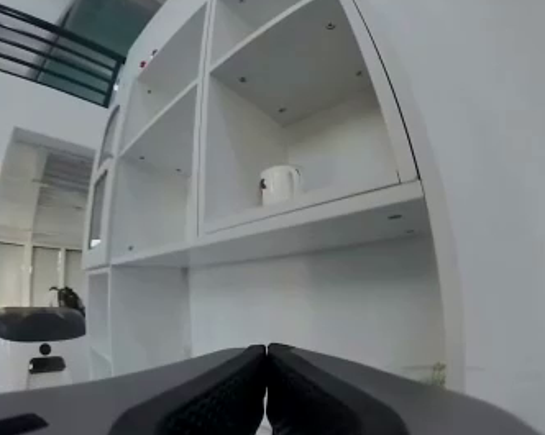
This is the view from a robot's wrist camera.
The range from the camera to the spot at pixel (166, 237) is 73.3 cm.
The 3D distance between the spot at pixel (470, 207) and the cup at (278, 184) comes to 31.1 cm.
The distance between the camera and the cup at (278, 184) comes out to 38.1 cm.
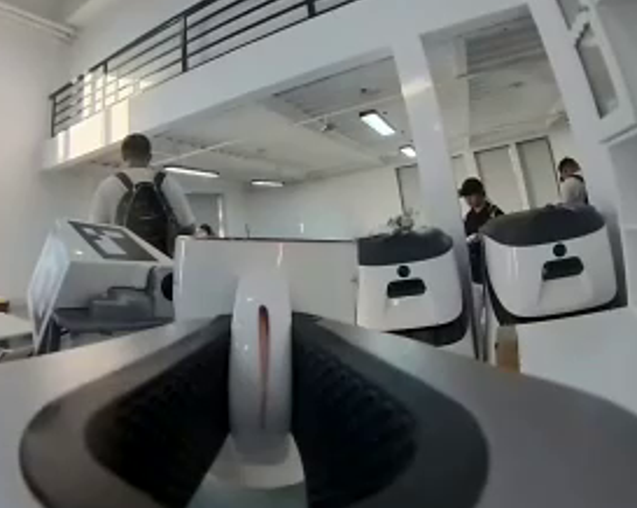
The range from the camera to the handle at (260, 385) is 10.8 cm.
The 3D distance between the spot at pixel (365, 220) and the spot at pixel (87, 175) comes to 504.3 cm.
The distance between the camera and the spot at pixel (281, 406) comes out to 11.1 cm.
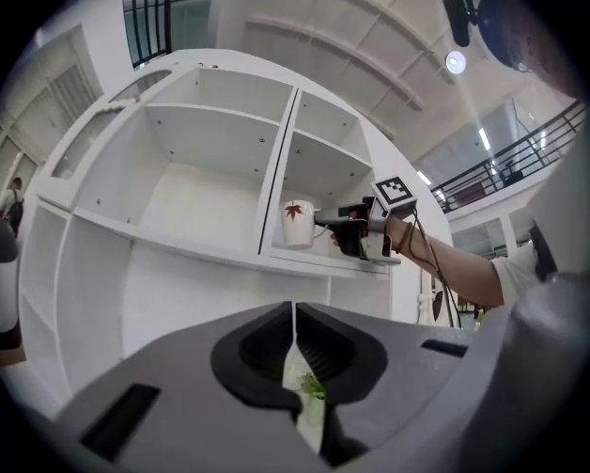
The range from the camera to the cup at (296, 224) is 27.9 cm.
The 3D distance between the spot at pixel (239, 127) and the cup at (296, 224) comes to 29.1 cm.
The distance between the camera and the spot at pixel (203, 241) comes out to 39.9 cm.
